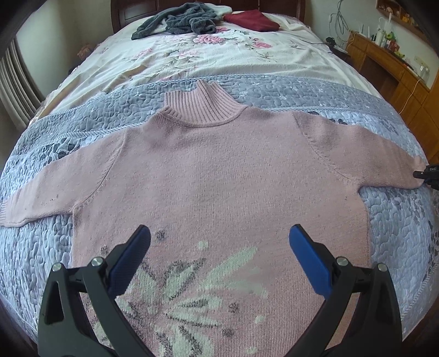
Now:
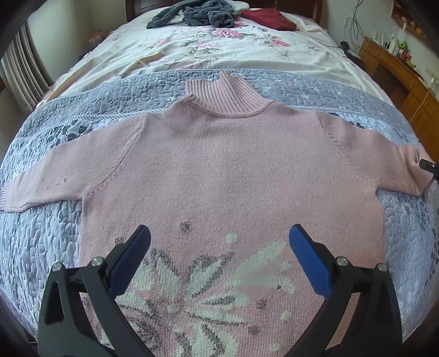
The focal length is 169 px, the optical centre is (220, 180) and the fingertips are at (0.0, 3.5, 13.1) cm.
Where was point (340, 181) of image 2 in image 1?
[317, 182]
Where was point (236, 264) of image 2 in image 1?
[207, 269]
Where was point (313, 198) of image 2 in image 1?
[286, 202]
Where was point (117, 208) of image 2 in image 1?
[102, 220]
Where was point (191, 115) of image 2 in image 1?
[167, 128]
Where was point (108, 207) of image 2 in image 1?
[94, 219]
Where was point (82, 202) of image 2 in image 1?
[72, 216]
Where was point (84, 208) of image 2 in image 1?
[74, 221]
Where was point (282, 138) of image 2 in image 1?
[256, 143]
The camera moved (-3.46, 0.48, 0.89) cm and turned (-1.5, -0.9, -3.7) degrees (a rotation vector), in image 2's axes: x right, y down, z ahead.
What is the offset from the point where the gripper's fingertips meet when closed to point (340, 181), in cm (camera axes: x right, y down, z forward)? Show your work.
Match in image 1: (317, 182)
Lens distortion: too large to triangulate
Estimated depth ≈ 20.5 cm
Right of the camera ≈ 17.8 cm
Down from the camera ≈ 0.1 cm
Offset = (right, down, depth) − fingertips = (17.8, 0.1, 20.5) − (0.0, 3.5, 13.1) = (17.8, -3.4, 7.4) cm
Between the fingers? no
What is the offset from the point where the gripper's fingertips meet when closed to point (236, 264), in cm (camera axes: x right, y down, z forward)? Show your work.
Match in image 1: (207, 269)
Lens distortion: too large to triangulate
Estimated depth ≈ 16.4 cm
Right of the camera ≈ 1.7 cm
Down from the camera ≈ 9.0 cm
Offset = (right, down, depth) − fingertips = (1.7, 9.0, 16.4) − (0.0, 3.5, 13.1) = (1.7, 5.5, 3.3) cm
Between the fingers? no
